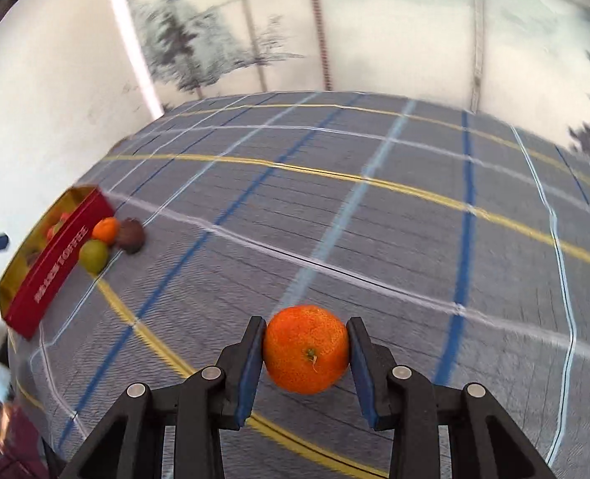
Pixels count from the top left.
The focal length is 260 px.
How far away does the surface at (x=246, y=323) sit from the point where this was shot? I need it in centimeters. 15.8 centimeters
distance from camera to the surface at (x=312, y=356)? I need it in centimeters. 8.7 centimeters
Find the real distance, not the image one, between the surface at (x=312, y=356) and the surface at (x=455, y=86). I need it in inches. 33.1 inches
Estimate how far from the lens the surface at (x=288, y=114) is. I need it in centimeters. 41.9 centimeters
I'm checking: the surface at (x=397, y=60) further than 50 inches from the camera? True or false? False
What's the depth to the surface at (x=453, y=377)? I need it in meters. 0.108 meters
